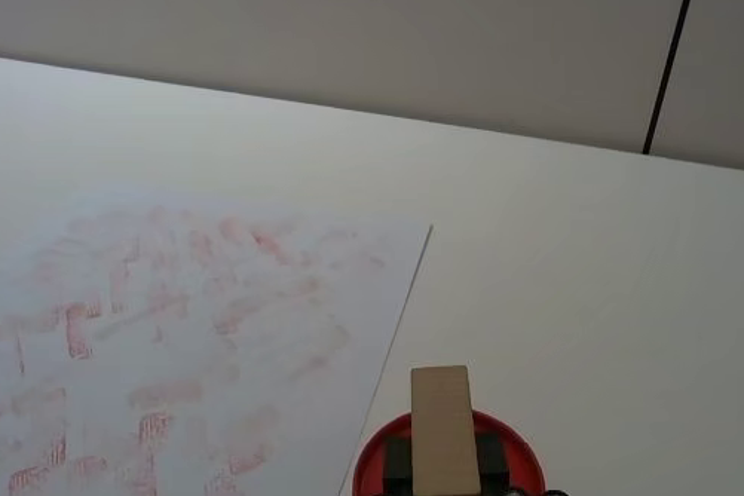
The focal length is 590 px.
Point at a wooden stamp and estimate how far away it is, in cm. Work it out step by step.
Pixel: (444, 450)
Opposite edges: (412, 464), (477, 460)
Size in pixels = sqrt((477 - 412)**2 + (464 - 460)**2) = 65 px
True size ~ 1.8 cm
Distance from the camera = focal length * true size / size in pixels = 590 * 1.8 / 65 = 16.3 cm
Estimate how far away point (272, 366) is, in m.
0.247
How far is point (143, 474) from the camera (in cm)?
20.6
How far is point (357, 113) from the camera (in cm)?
44.7
